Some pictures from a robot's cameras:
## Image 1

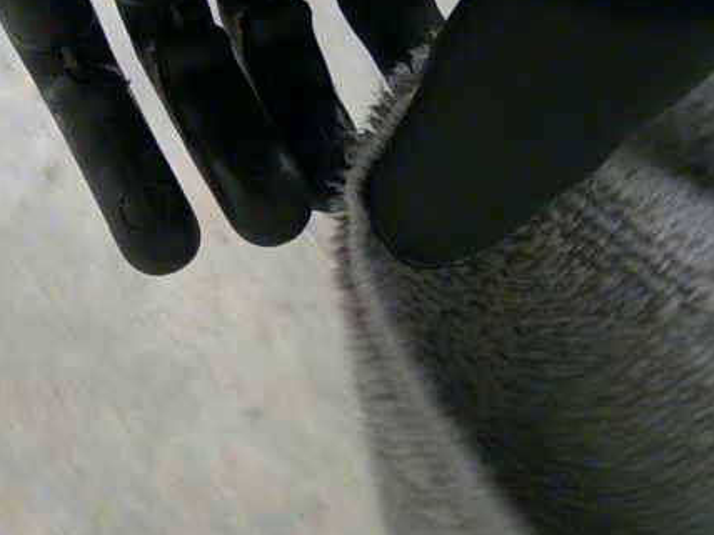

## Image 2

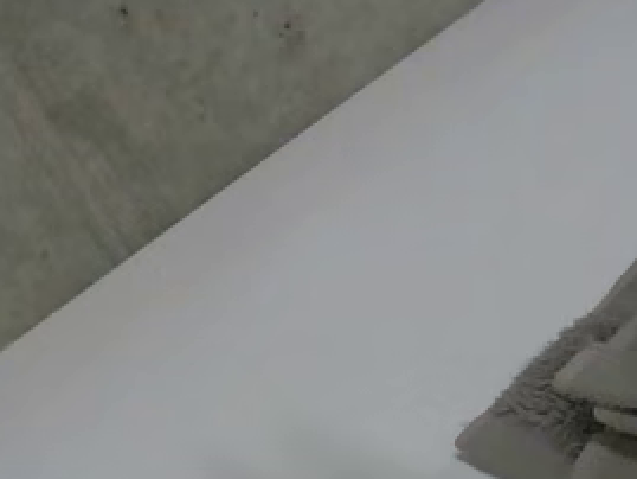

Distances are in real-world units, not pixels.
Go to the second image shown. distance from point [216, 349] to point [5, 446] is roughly 13 centimeters
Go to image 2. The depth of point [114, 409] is 47 centimeters.
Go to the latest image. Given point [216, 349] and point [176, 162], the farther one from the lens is point [176, 162].
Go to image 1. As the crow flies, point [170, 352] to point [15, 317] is 13 centimeters.
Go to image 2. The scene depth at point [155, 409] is 45 centimeters.
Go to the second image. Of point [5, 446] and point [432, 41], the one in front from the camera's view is point [5, 446].
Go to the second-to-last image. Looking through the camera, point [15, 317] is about 51 centimeters away.
